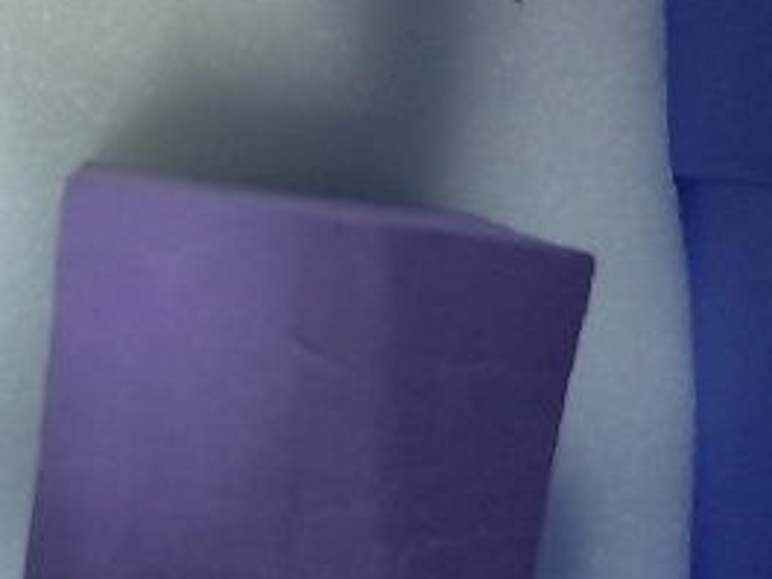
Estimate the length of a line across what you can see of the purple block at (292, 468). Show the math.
True size ≈ 5.4 cm
Edges: (43, 442), (546, 496)
Apparent size = sqrt((546 - 43)^2 + (496 - 442)^2) = 506 px
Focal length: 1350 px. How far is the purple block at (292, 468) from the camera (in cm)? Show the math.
Depth = focal length * true size / apparent size = 1350 * 5.4 / 506 = 14.4 cm
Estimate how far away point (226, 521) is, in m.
0.14
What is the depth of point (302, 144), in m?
0.20
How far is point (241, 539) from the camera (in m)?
0.14
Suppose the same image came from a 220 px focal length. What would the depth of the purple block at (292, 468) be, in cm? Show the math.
Depth = focal length * true size / apparent size = 220 * 5.4 / 506 = 2.3 cm
